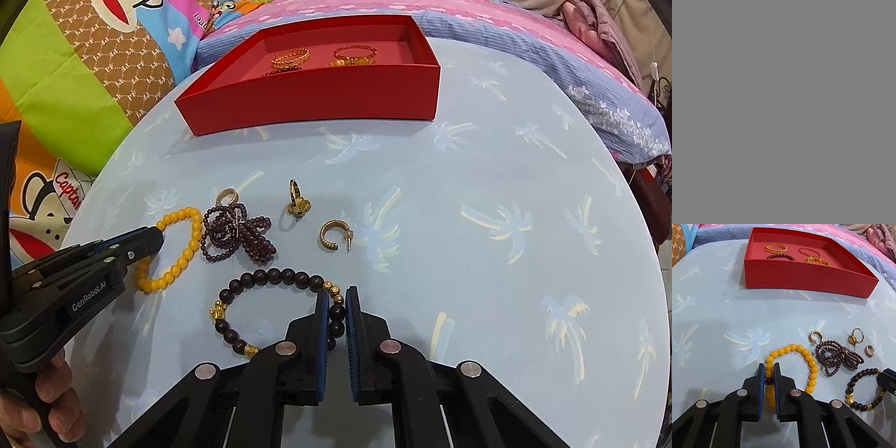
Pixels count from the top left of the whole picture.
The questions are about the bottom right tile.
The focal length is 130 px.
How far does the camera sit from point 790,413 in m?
0.07

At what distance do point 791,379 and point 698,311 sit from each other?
147 mm

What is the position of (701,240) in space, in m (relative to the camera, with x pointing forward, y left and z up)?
(0.318, 0.288, 0.352)

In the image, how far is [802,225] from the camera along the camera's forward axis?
43.9 centimetres

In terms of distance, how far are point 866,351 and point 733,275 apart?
0.793ft

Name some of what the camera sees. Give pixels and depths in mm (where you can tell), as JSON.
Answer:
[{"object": "red tray", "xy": [807, 278], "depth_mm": 182}, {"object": "tangled purple bead strand", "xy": [837, 357]}, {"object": "yellow bead bracelet", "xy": [812, 363]}]

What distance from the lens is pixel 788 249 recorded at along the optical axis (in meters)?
0.30

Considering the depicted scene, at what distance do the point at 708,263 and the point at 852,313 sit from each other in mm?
300

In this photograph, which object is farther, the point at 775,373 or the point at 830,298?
the point at 830,298

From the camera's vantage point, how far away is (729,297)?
17.1cm

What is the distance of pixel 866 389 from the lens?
0.13m

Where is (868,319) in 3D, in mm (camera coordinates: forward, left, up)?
(198, -149, 27)

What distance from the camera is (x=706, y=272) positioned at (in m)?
0.20

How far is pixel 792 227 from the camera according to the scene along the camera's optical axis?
1.228 feet

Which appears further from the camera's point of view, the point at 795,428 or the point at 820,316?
the point at 820,316

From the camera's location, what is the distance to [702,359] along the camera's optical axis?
0.389 ft

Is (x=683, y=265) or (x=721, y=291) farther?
(x=683, y=265)

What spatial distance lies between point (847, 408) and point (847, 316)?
159 mm
